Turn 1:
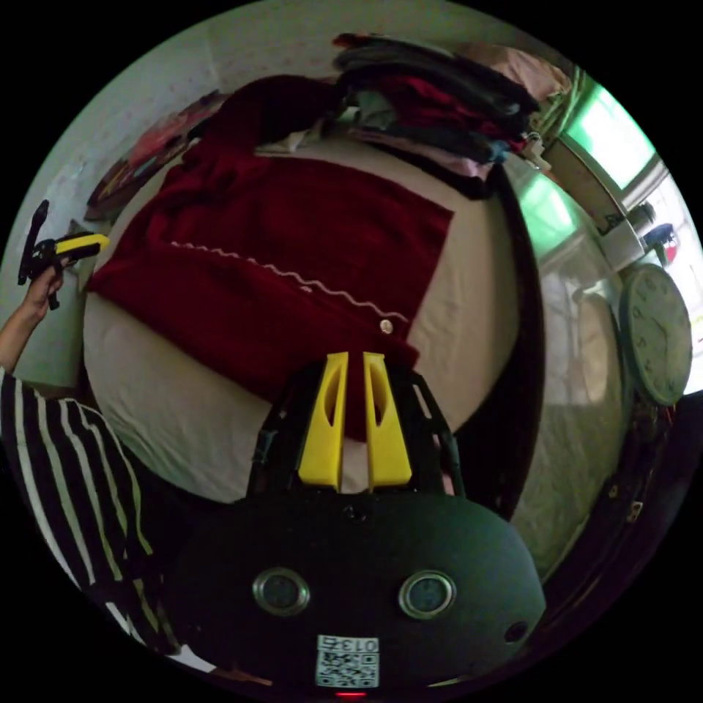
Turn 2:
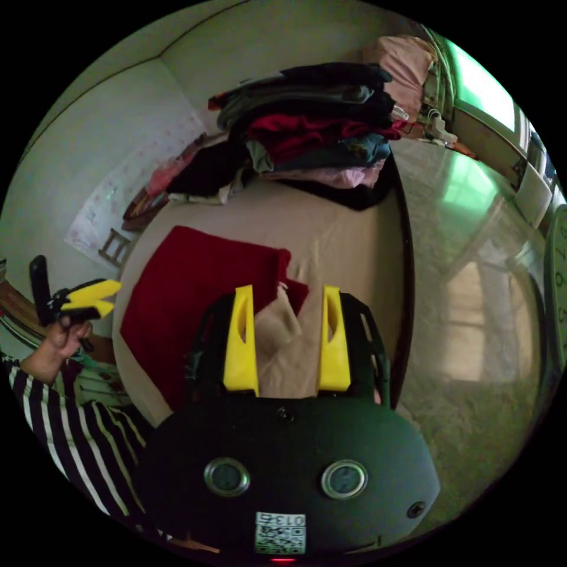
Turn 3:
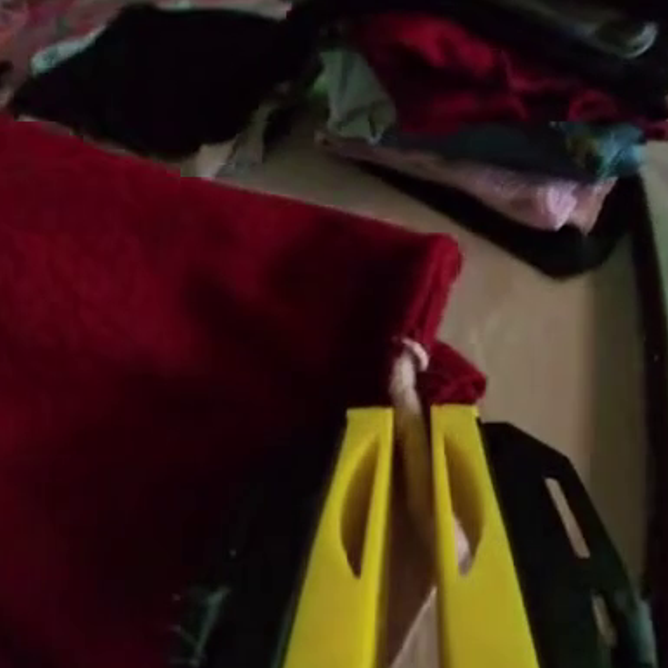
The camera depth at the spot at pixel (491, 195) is 48.6 cm.
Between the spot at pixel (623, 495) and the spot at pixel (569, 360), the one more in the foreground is the spot at pixel (623, 495).
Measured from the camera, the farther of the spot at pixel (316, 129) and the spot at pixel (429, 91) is the spot at pixel (316, 129).
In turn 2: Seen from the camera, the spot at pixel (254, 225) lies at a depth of 38.1 cm.
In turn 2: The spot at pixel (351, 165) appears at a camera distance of 29.7 cm.
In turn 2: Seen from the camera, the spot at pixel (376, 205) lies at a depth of 30.7 cm.
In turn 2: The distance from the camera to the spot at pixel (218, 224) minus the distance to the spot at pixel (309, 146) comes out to 17.8 cm.
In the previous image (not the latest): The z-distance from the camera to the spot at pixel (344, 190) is 31.3 cm.
